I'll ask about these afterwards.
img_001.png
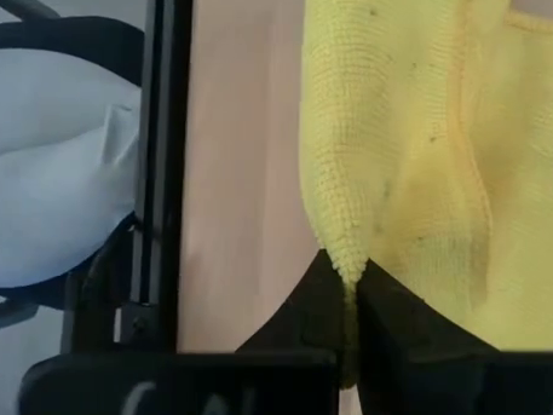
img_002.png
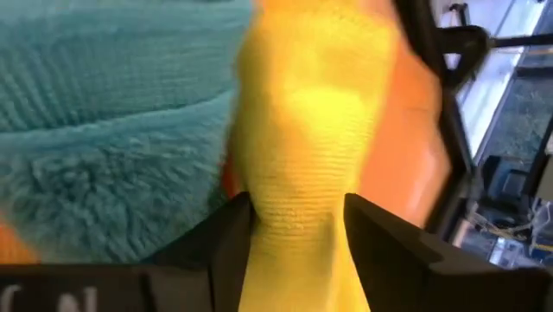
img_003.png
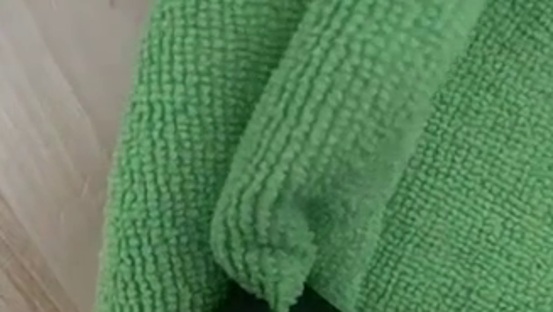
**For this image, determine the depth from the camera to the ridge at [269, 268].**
90 millimeters.

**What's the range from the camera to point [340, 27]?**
90 millimeters.

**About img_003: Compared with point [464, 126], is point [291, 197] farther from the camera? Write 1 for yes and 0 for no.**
0

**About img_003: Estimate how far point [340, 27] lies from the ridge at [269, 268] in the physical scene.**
40 millimeters.

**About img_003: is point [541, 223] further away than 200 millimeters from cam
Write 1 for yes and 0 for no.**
0

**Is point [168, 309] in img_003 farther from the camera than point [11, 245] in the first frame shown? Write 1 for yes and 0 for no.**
0

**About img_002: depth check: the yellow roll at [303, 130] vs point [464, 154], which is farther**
Point [464, 154].

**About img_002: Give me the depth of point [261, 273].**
104 millimeters.

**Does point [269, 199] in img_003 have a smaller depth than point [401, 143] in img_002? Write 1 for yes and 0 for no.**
1

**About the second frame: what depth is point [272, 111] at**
104 millimeters.

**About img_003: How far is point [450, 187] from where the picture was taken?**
113 millimeters.

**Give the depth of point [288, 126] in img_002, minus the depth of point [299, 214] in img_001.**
-75 millimeters.

